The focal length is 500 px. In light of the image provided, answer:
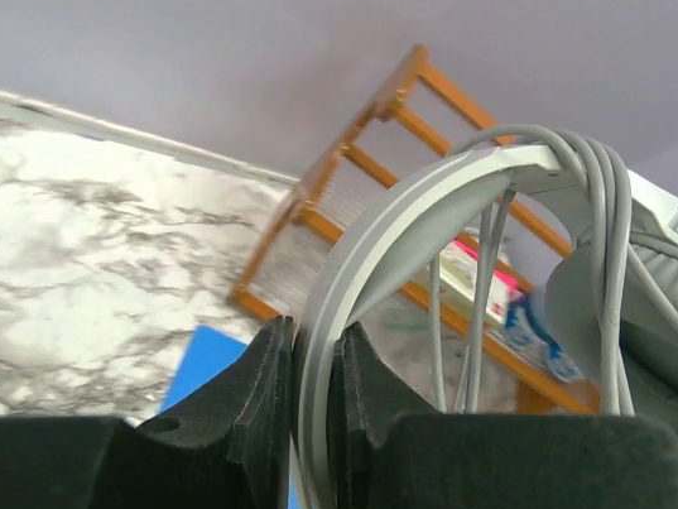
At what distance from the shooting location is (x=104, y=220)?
0.557m

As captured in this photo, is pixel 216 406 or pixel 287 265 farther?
pixel 287 265

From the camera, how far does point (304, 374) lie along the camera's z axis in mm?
121

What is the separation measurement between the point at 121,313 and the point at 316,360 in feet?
1.507

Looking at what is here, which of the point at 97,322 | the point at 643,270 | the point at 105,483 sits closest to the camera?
the point at 105,483

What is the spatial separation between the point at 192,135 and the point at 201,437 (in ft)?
2.106

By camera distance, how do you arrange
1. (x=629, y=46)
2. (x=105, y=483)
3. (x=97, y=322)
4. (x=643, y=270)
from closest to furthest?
(x=105, y=483)
(x=643, y=270)
(x=97, y=322)
(x=629, y=46)

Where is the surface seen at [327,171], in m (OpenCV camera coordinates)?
(-0.012, -0.088, 0.525)

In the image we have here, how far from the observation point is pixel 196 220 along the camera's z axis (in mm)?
621

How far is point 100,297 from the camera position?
51.6 cm

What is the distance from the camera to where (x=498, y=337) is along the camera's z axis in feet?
1.941

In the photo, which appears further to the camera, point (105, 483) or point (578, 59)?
point (578, 59)

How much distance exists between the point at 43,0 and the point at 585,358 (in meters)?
0.551

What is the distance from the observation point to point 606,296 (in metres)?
0.148

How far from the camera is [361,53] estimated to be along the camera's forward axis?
0.561m

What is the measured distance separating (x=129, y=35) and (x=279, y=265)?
0.313 metres

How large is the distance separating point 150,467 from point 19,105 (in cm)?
66.0

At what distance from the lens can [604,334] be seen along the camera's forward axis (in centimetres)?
14.7

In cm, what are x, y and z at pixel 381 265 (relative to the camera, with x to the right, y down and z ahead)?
(1.2, 0.3, 13.6)

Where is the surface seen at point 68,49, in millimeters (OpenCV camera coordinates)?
(-285, -216, 524)

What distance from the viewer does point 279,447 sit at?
0.313 ft

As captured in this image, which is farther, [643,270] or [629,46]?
[629,46]

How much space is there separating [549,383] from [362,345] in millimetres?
573
